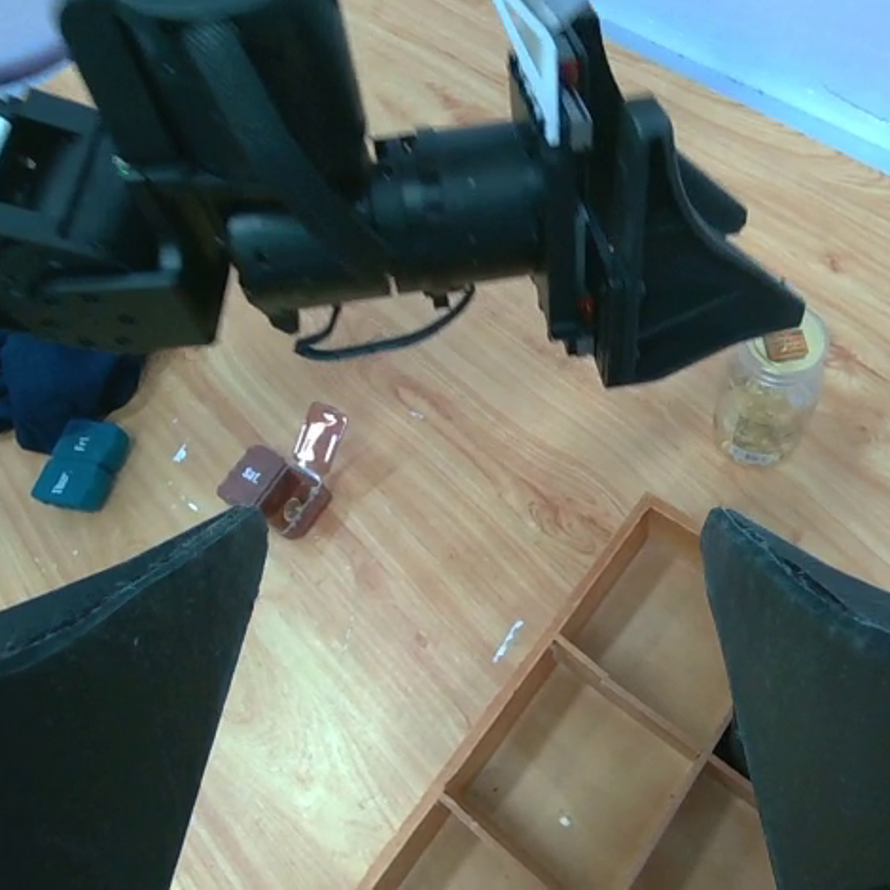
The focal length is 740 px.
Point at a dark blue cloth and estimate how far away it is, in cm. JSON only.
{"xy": [23, 383], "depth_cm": 46.5}
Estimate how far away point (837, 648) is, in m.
0.088
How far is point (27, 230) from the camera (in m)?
0.225
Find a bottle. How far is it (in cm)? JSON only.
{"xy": [769, 398], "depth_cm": 36.6}
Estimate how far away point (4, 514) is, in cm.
48.1
